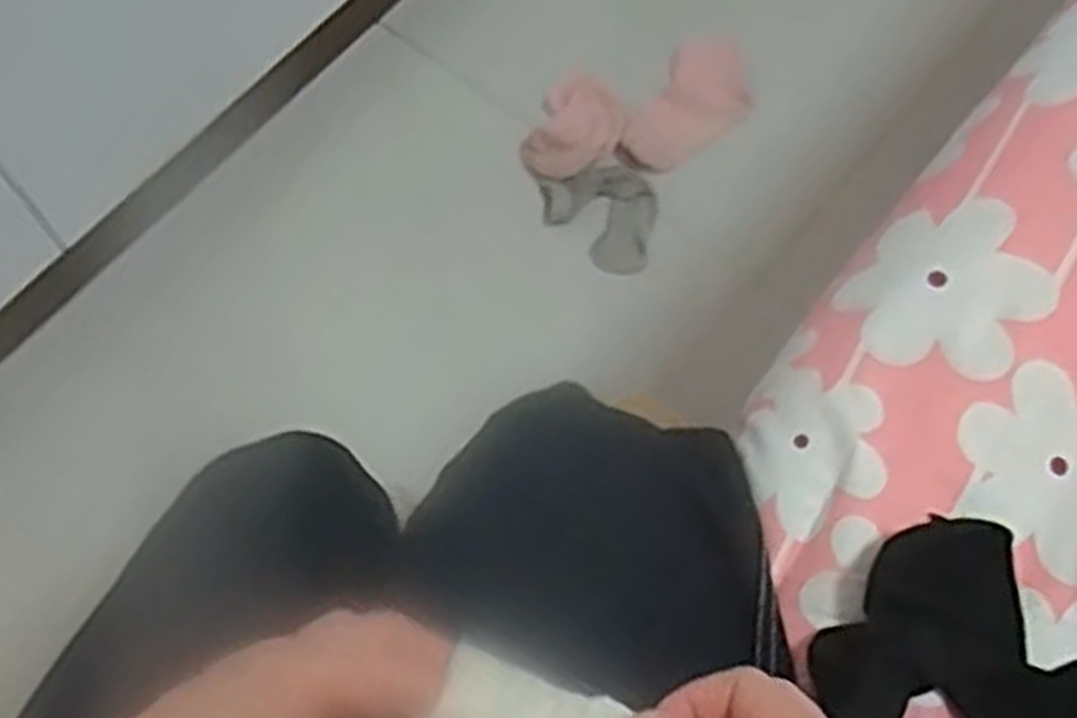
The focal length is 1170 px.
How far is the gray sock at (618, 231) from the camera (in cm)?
111.9
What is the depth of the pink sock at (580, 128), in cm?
114.7
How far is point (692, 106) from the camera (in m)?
1.148
